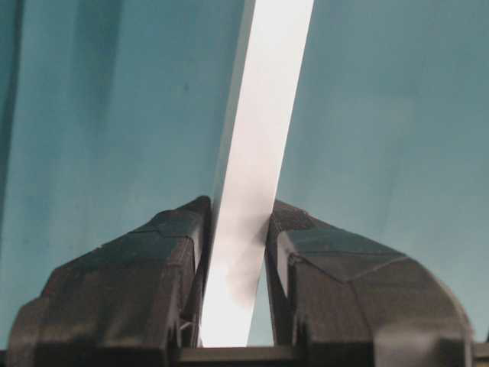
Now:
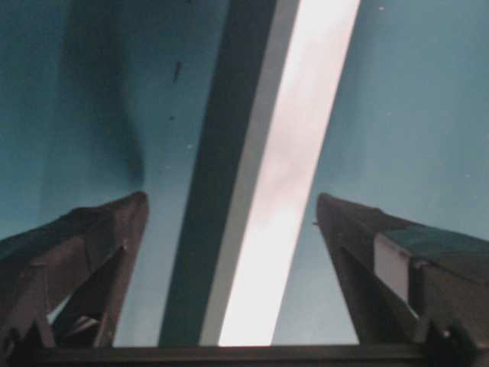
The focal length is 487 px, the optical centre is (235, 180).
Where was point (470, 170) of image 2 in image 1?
[316, 145]
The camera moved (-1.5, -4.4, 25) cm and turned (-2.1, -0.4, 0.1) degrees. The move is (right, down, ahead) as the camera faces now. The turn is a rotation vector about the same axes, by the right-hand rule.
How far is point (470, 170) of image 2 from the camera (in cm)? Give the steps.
Same point in image 1: (316, 145)
Lens distortion: small
Without the rotation = (316, 145) rotated by (2.1, 0.4, -0.1) degrees = (320, 127)
Shift in x = 320 - 470 = -150 px
Pixels from centre = 320 - 235 = 85 px
Depth = (focal length × move right - pixels from centre × move ahead) / shift = (487 × (-1.5) - 85 × 25) / (-150) = (-730.5 - 2125) / (-150) = -2855.5 / (-150) = 19.0 cm
